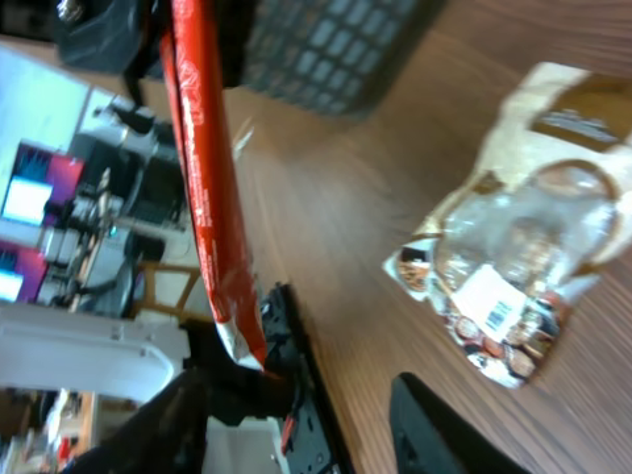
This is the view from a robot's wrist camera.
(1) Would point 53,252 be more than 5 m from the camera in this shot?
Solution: No.
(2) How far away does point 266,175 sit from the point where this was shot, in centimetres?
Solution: It's roughly 76.1 cm from the lens.
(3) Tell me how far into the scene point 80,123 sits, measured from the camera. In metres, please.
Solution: I'd estimate 3.506 m.
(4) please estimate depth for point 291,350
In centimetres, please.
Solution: 51.2 cm or so.
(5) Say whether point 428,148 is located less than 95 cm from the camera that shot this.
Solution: Yes.
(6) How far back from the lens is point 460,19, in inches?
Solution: 18.1 in or so.
